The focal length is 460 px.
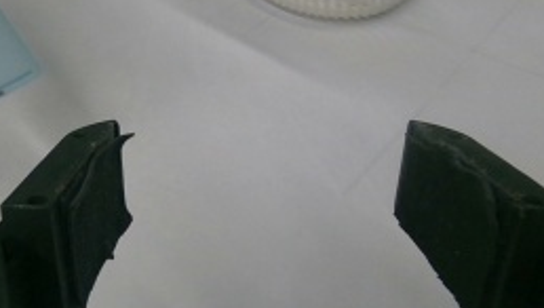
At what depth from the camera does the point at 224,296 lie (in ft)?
0.595

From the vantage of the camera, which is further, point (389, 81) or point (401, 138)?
point (389, 81)

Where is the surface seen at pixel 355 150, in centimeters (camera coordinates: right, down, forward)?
(4.0, -0.2, 22.9)

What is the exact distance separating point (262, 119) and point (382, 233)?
0.279ft

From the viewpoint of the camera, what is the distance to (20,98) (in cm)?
25.6

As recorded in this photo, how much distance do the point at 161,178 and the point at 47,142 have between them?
0.071 metres

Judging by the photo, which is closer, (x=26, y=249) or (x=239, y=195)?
(x=26, y=249)

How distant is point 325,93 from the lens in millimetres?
256

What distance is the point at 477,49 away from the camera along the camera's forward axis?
28.0 centimetres

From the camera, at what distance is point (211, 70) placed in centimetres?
27.0

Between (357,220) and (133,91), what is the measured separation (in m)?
0.144

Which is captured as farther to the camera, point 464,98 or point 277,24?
point 277,24

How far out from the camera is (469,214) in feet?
0.281

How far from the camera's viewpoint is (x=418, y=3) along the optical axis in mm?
313

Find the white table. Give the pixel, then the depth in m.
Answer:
[254,100], 0.253 m

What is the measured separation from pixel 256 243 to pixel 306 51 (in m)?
0.134

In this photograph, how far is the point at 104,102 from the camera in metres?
0.254

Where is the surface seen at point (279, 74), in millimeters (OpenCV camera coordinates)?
(4, -46, 267)
